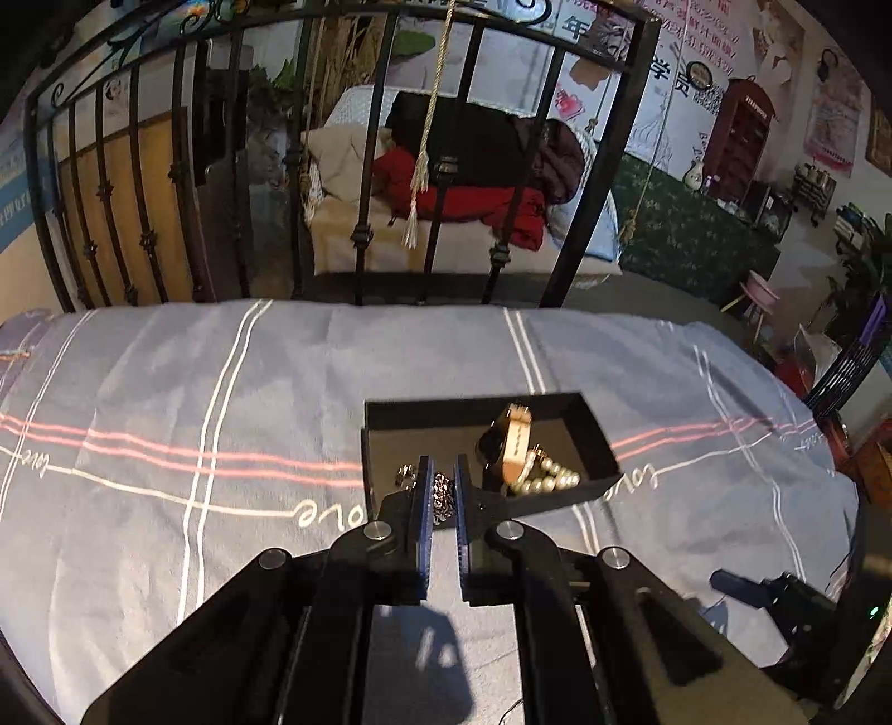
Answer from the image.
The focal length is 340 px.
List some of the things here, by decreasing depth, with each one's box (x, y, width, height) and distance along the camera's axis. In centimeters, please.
1. white vase: [682, 161, 22, 30], 170.3 cm
2. beige pillow: [307, 123, 85, 81], 94.2 cm
3. red blanket: [372, 147, 173, 103], 93.2 cm
4. black open box: [361, 393, 261, 127], 28.3 cm
5. pearl bracelet: [508, 446, 73, 50], 24.1 cm
6. wristwatch: [477, 403, 55, 82], 24.0 cm

